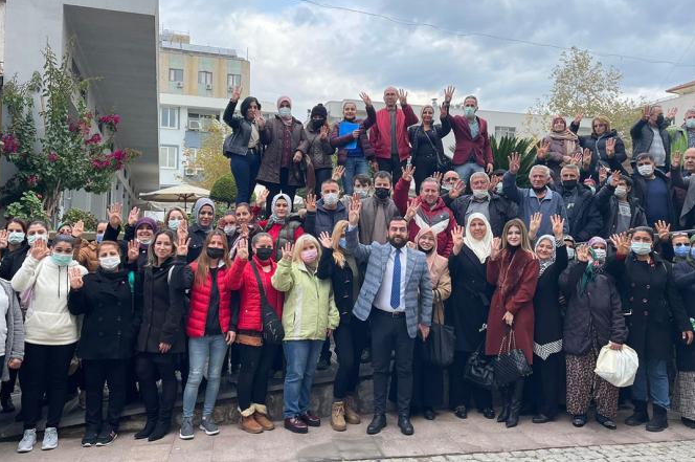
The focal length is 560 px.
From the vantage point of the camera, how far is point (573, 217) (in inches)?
298

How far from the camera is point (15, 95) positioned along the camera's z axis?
9.25 metres

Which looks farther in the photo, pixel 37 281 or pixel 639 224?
pixel 639 224

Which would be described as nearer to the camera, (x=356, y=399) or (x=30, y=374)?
(x=30, y=374)

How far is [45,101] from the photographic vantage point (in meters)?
9.75

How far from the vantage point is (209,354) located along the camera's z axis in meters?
5.67

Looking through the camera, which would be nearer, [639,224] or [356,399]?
[356,399]

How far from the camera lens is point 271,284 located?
18.8ft

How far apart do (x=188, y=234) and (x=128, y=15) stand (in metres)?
6.38

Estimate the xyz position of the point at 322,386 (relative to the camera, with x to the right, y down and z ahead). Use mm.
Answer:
(-277, 1744, 6296)

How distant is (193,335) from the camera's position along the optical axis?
5.51 m

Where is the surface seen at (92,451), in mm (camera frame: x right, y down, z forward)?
(-2392, 2063, 5250)

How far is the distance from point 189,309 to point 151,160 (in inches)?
904

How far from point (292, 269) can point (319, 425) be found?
1689mm

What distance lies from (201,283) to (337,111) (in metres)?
38.6

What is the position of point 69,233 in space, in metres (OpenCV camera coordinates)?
(-3.26, 0.02, 6.55)

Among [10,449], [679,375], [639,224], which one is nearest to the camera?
[10,449]

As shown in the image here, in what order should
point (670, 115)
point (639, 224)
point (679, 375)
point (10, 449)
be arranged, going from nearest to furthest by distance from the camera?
1. point (10, 449)
2. point (679, 375)
3. point (639, 224)
4. point (670, 115)

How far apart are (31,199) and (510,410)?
25.0 ft

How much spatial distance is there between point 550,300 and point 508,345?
69 cm

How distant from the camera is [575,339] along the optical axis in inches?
239

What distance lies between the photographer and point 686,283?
6111mm

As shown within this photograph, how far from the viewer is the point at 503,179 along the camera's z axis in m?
7.23
